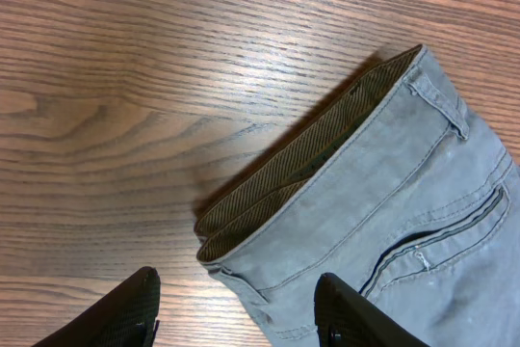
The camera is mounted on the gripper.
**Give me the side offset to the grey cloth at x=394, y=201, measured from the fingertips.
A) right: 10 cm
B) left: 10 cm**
A) right: 10 cm

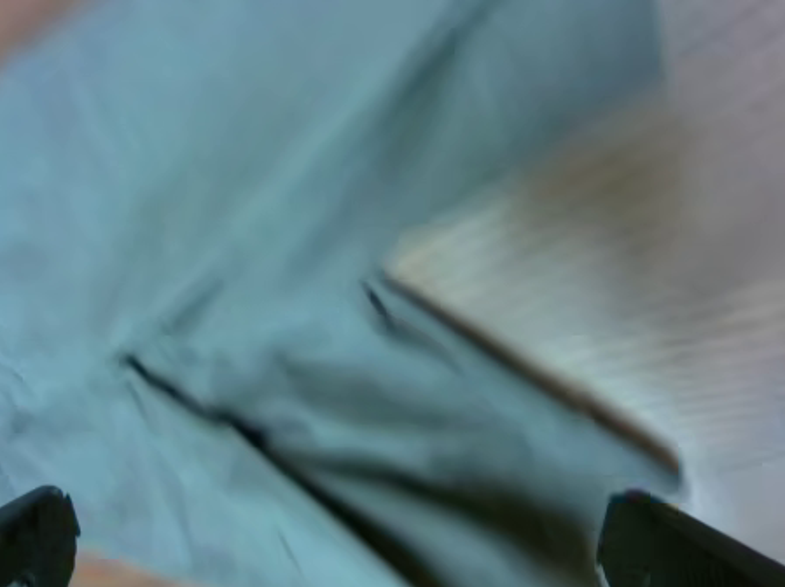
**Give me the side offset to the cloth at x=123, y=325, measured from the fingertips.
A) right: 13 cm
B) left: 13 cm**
B) left: 13 cm

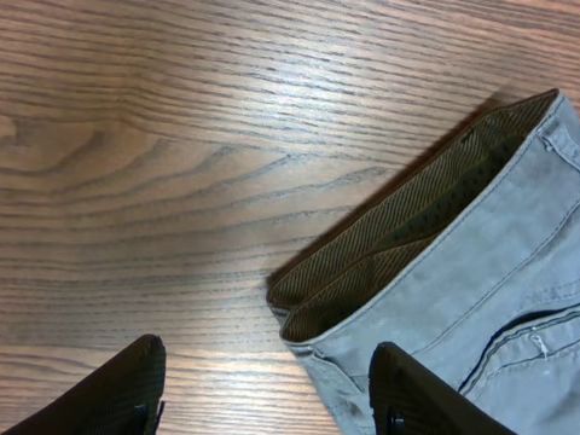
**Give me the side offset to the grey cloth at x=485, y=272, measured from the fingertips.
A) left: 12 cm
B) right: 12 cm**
B) right: 12 cm

